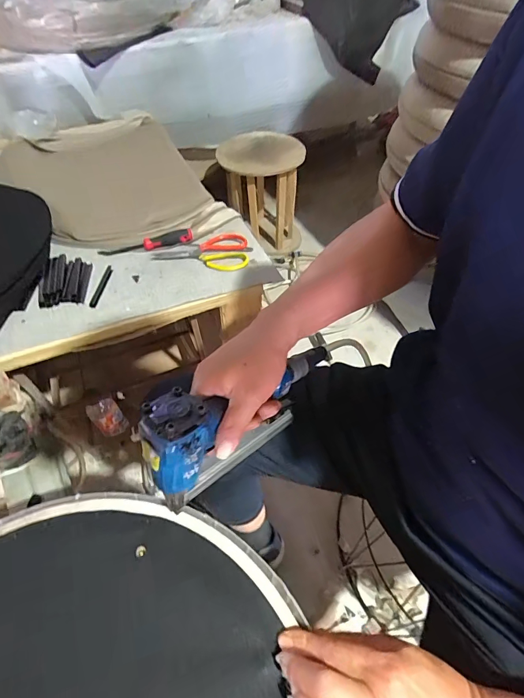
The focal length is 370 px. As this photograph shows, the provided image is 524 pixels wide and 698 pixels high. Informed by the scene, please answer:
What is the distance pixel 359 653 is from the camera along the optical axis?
0.304 meters

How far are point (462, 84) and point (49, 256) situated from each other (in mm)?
950

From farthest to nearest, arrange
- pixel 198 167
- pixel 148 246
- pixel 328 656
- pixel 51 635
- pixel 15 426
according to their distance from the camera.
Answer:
pixel 198 167 > pixel 148 246 > pixel 15 426 > pixel 51 635 > pixel 328 656

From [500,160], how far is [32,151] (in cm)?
123.9

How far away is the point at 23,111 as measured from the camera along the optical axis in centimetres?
113.7

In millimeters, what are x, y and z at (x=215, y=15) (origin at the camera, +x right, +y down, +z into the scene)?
(-143, -1024, 1150)

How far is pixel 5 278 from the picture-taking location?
126.9 centimetres

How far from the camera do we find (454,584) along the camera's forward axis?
368mm

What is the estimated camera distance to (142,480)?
100.2 centimetres

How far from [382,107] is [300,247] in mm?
831

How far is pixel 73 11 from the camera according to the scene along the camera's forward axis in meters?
1.008

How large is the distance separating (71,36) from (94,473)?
1.218 metres

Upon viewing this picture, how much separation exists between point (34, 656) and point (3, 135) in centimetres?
139.6

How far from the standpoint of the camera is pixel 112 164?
1220mm

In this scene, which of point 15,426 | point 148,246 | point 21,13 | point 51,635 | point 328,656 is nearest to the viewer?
point 328,656

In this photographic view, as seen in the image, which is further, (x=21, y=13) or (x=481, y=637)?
(x=21, y=13)

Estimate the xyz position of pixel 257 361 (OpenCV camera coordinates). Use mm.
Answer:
(-4, 12, 358)

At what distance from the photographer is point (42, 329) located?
651mm

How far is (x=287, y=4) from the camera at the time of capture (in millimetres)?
1264

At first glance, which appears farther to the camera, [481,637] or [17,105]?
[17,105]

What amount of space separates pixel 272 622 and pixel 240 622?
3.0 cm

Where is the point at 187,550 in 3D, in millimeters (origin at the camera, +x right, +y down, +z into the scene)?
(-77, 208, 388)
